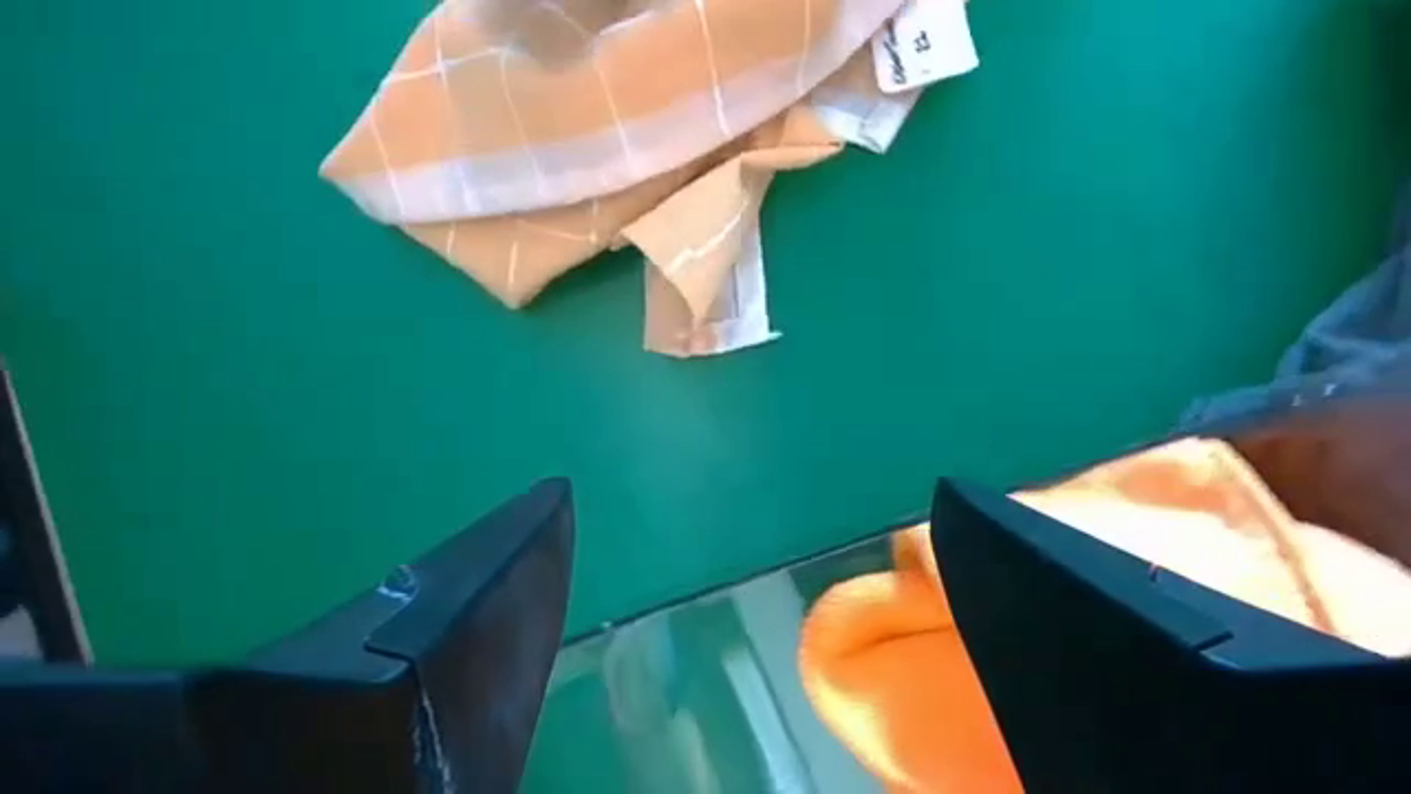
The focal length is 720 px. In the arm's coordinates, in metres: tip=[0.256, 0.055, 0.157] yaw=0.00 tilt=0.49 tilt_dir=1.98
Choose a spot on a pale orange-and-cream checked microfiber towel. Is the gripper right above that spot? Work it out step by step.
Pale orange-and-cream checked microfiber towel: pixel (580, 129)
Spot straight below the gripper: (824, 484)
Offset right in the picture ~ -0.084 m
Offset up in the picture ~ 0.130 m
Picture right, in the arm's axes = (cos(yaw), sin(yaw)) = (cos(0.00), sin(0.00)) = (1.000, 0.000)
Picture up, in the arm's axes = (-sin(yaw), cos(yaw)) = (0.000, 1.000)
Move = offset right * picture right + offset up * picture up = -0.084 * (1.000, 0.000) + 0.130 * (0.000, 1.000) = (-0.084, 0.130) m
Goal = tip + move = (0.256, 0.055) + (-0.084, 0.130) = (0.172, 0.185) m
Distance to move = sqrt((-0.084)**2 + 0.130**2) = 0.155 m
Lined up (within 0.02 m)? 0.155 >= 0.02, so no
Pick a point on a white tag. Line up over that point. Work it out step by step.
White tag: pixel (922, 47)
Spot straight below the gripper: (824, 484)
Offset right in the picture ~ 0.040 m
Offset up in the picture ~ 0.163 m
Picture right, in the arm's axes = (cos(yaw), sin(yaw)) = (cos(0.00), sin(0.00)) = (1.000, 0.000)
Picture up, in the arm's axes = (-sin(yaw), cos(yaw)) = (0.000, 1.000)
Move = offset right * picture right + offset up * picture up = 0.040 * (1.000, 0.000) + 0.163 * (0.000, 1.000) = (0.040, 0.163) m
Goal = tip + move = (0.256, 0.055) + (0.040, 0.163) = (0.296, 0.218) m
Distance to move = sqrt(0.040**2 + 0.163**2) = 0.168 m
Lined up to begin with (within 0.02 m)? 0.168 >= 0.02, so no
